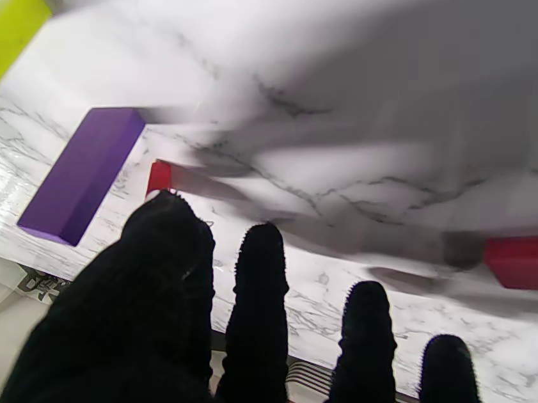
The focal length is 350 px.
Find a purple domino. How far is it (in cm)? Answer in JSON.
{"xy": [57, 216], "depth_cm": 9.0}
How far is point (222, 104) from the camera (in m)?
0.086
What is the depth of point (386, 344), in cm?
12.2
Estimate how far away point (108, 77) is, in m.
0.092
